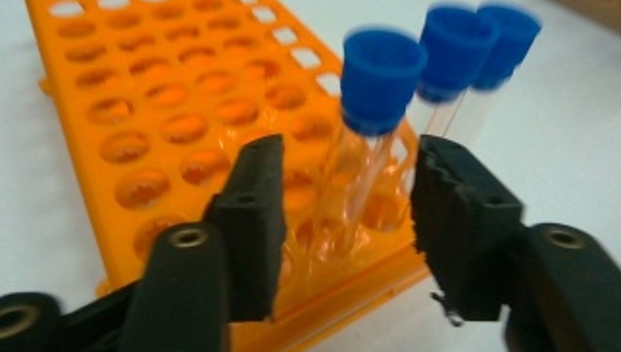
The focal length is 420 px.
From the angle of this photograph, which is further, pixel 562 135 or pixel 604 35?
pixel 604 35

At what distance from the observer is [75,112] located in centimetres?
16.4

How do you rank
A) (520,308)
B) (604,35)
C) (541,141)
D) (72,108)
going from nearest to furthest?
(520,308) < (72,108) < (541,141) < (604,35)

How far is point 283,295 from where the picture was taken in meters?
0.12

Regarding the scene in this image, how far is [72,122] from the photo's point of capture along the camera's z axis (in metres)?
0.16

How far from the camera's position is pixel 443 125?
9.5 centimetres

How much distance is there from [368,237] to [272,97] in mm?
80

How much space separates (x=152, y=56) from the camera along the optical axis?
0.19m

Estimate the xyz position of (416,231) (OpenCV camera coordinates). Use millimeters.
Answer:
(25, 13, 100)

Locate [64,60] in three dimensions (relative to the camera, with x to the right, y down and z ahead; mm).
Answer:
(-111, -52, 185)

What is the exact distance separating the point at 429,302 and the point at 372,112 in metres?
0.12

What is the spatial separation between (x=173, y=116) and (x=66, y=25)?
91 mm

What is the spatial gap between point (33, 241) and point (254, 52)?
0.13 meters

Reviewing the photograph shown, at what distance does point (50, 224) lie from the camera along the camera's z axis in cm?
18.7

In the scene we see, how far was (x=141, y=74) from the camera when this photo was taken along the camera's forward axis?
0.19 meters

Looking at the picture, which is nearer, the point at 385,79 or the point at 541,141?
the point at 385,79

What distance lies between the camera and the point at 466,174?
0.08m

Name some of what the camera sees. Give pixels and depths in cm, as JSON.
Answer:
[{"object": "blue-capped tube", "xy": [366, 127], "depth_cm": 8.9}, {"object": "orange rack", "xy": [164, 106], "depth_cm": 17.3}]
